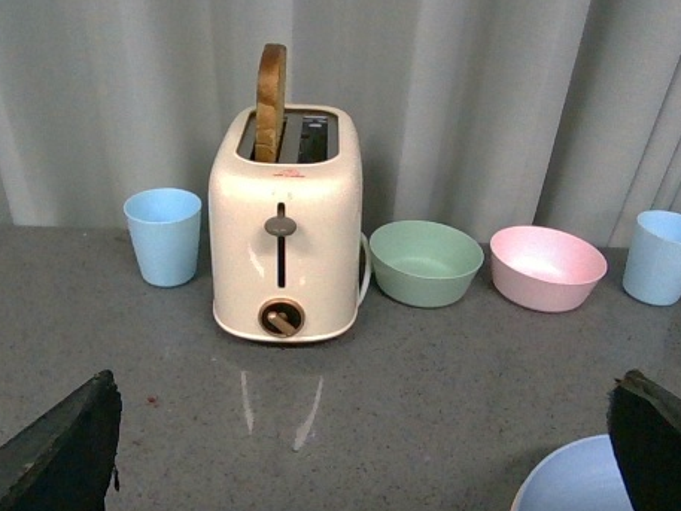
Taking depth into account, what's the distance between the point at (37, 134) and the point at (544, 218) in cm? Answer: 61.7 centimeters
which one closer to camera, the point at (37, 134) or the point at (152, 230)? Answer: the point at (152, 230)
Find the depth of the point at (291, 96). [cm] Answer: 66.5 centimeters
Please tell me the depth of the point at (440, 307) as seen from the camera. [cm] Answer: 61.8 centimeters
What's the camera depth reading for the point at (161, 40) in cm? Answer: 60.9 centimeters
